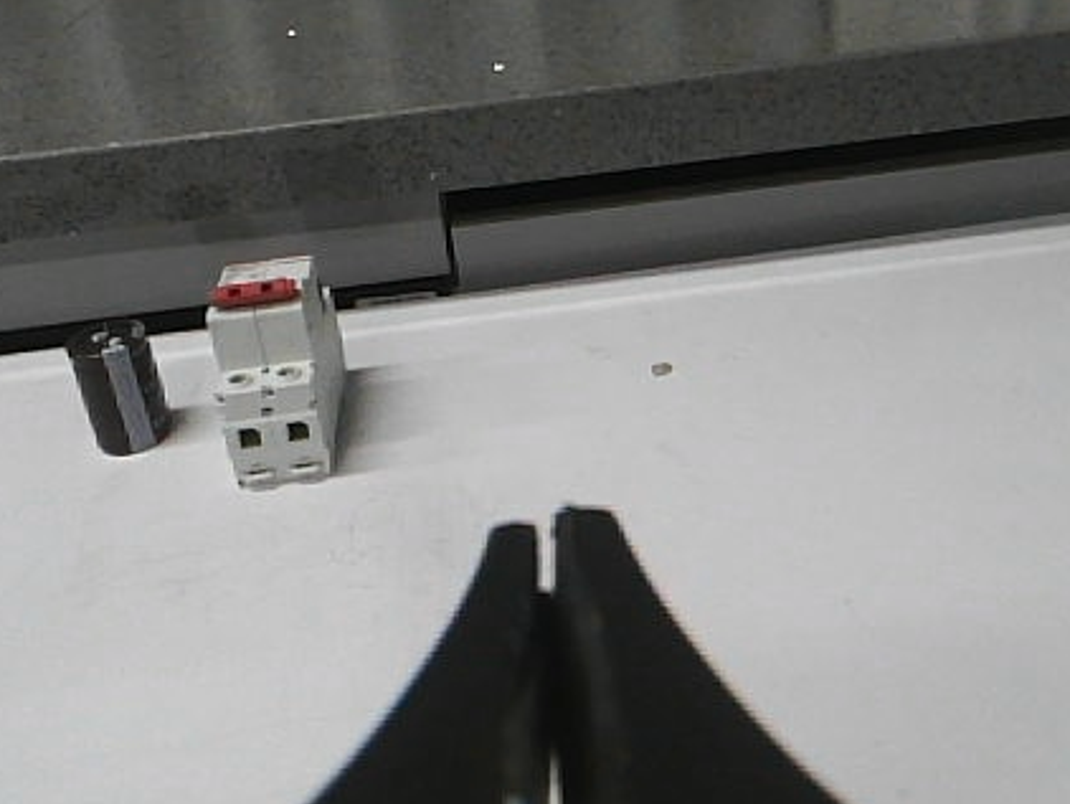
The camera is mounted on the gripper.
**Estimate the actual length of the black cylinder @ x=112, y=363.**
Roughly 52 mm.

